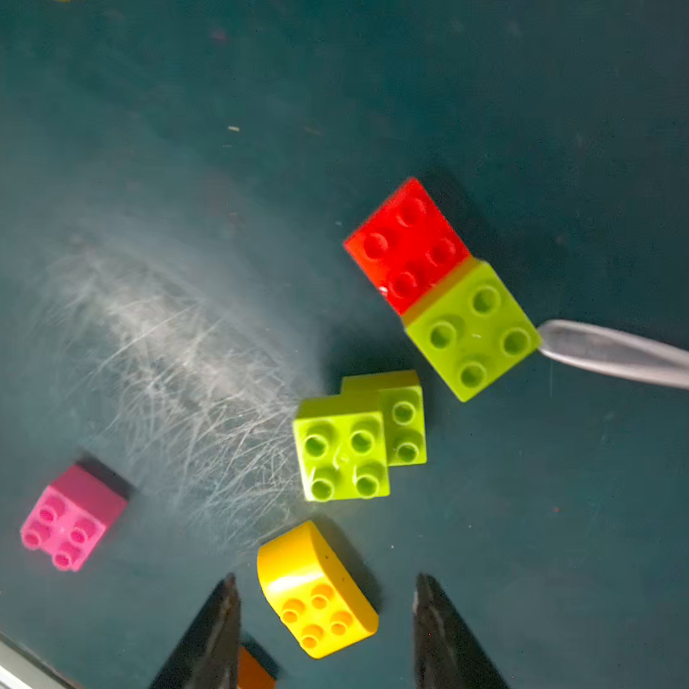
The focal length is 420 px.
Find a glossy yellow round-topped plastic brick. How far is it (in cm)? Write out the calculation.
Position in the image: (316, 592)
Edges: (275, 539), (349, 646)
Size in pixels = √((349 − 275)² + (646 − 539)²) = 130 px
Real size ≈ 5.9 cm
Depth = focal length × real size ÷ size in pixels = 420 × 5.9 ÷ 130 = 19.1 cm
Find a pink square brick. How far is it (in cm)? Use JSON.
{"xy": [69, 517], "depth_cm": 19.1}
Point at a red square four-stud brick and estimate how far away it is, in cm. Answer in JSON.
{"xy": [406, 242], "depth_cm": 14.1}
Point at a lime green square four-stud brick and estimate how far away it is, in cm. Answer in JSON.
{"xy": [472, 330], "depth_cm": 13.1}
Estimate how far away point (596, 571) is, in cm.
19.5
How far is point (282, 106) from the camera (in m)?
0.152
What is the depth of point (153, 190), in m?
0.164
